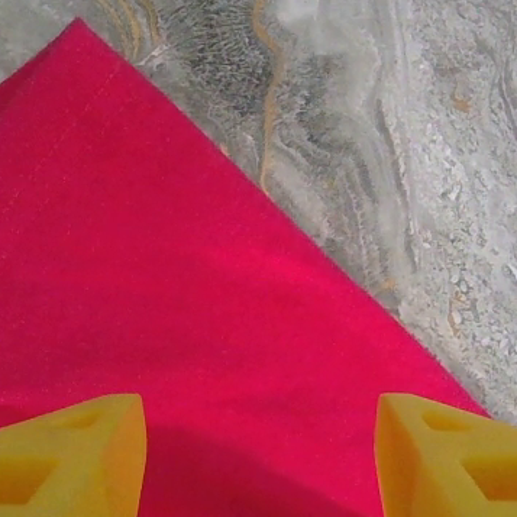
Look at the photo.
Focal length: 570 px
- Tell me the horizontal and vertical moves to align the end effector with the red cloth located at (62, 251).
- Jog 50 mm left and 0 mm up.
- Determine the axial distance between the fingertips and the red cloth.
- 58 mm more.
